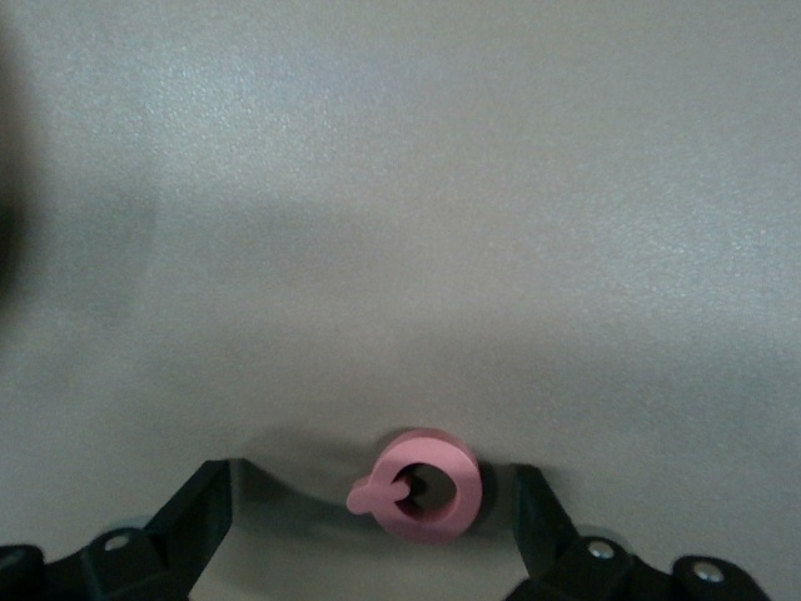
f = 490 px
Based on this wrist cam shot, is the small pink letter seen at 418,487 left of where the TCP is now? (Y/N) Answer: N
